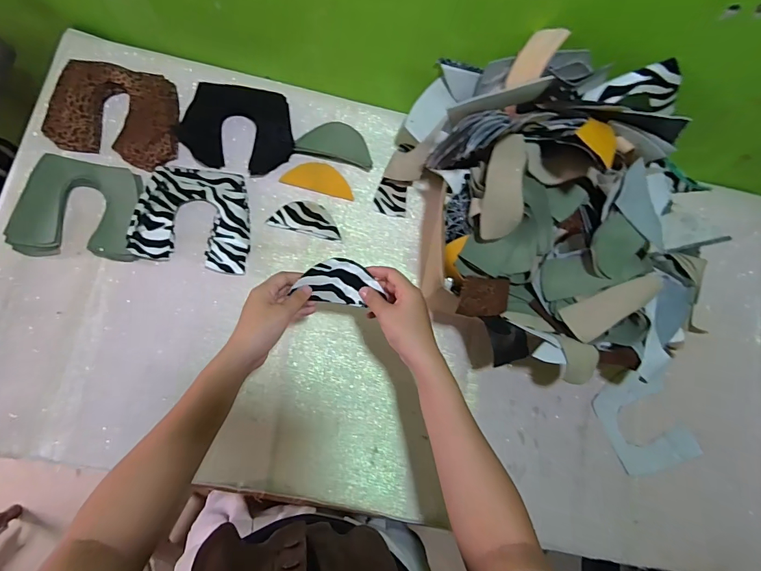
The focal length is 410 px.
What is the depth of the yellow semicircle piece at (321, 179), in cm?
62.8
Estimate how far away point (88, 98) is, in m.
0.589
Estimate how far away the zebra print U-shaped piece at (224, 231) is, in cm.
58.2
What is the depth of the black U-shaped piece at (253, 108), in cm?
61.2
